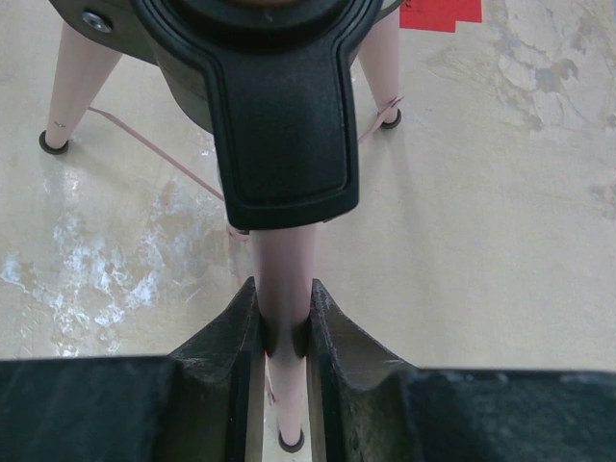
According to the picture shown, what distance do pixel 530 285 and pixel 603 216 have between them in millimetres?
101

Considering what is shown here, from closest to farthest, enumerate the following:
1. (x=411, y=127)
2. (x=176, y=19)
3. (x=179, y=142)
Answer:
(x=176, y=19) < (x=179, y=142) < (x=411, y=127)

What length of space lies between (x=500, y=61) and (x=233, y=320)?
402 mm

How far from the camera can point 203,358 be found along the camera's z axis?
0.08 metres

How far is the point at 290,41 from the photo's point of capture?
2.95 inches

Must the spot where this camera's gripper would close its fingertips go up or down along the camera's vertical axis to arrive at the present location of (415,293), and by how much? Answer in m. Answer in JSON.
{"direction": "down", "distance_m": 0.025}

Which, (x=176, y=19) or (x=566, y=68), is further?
(x=566, y=68)

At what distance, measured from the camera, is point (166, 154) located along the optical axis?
33.7cm

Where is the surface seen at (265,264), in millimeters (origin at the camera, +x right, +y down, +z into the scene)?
(-10, 8, 95)

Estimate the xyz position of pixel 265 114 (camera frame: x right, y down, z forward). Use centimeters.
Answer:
(-0.8, -2.1, 7.7)

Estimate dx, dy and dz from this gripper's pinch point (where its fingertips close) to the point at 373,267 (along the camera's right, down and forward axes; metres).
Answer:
(0.063, 0.002, 0.207)

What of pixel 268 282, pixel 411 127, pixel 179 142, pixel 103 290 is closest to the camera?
pixel 268 282

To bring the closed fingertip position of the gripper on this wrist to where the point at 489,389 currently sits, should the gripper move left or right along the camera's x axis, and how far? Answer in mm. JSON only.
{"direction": "right", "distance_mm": 23}

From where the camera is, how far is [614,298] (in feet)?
1.27

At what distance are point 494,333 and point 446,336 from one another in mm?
44

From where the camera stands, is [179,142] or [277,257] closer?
[277,257]

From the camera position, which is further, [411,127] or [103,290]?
[411,127]

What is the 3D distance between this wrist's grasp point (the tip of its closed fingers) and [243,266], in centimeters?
19.4

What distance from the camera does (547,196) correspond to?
1.279ft

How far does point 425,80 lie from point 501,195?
125mm

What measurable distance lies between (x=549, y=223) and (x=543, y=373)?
406 mm

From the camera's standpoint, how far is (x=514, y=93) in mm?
398

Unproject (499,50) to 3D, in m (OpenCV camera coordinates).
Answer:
(0.179, -0.170, 0.401)

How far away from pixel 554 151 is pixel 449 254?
146 mm

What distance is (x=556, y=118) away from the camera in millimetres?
402

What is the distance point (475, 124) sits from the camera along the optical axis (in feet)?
1.27

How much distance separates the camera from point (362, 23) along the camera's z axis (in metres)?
0.08
